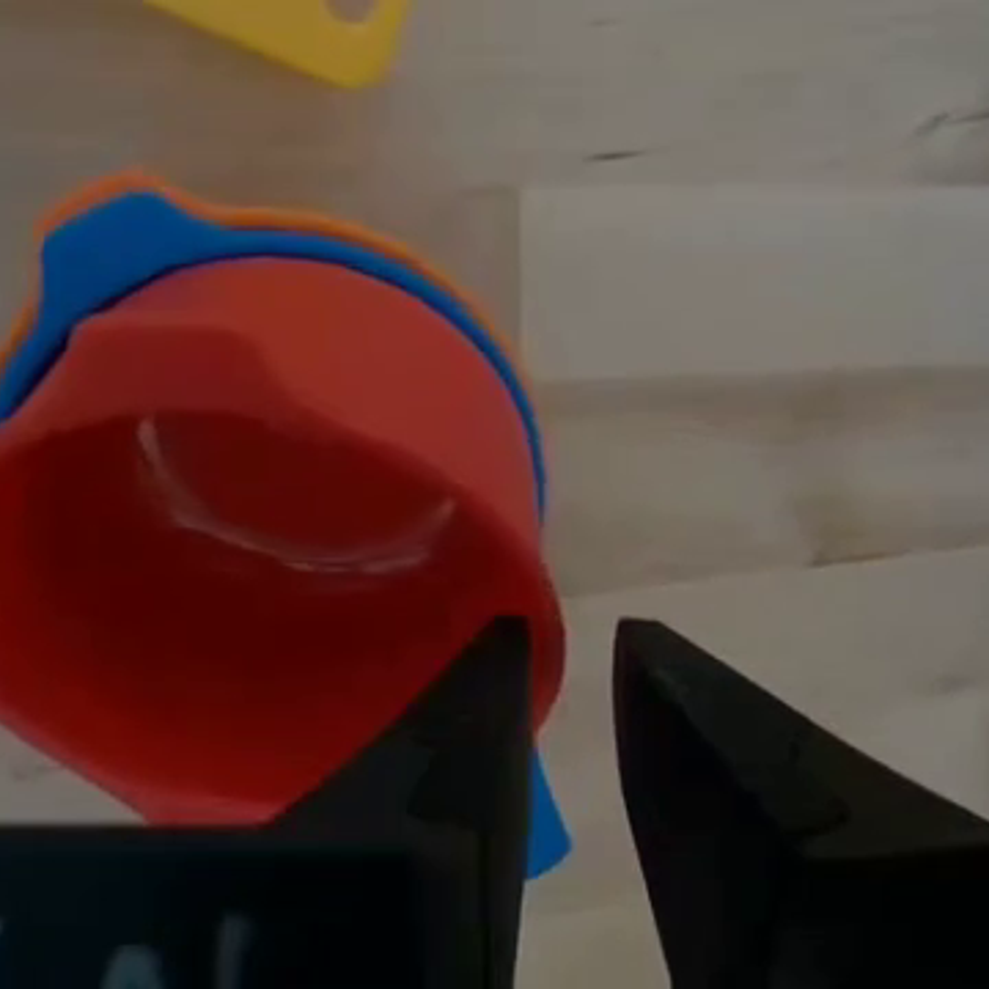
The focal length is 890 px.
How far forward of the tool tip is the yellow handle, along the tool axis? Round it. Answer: About 6cm, forward only.
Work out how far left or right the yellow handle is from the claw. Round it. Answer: I'd say 4cm to the left.
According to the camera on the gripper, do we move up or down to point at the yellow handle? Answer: It's up.
